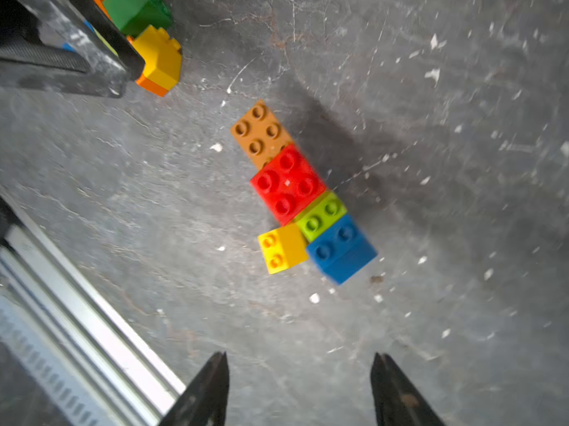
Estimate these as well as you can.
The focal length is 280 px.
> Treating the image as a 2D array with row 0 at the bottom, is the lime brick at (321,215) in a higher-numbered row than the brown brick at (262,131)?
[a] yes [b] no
[b]
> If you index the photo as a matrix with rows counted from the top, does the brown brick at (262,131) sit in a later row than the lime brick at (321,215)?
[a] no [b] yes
[a]
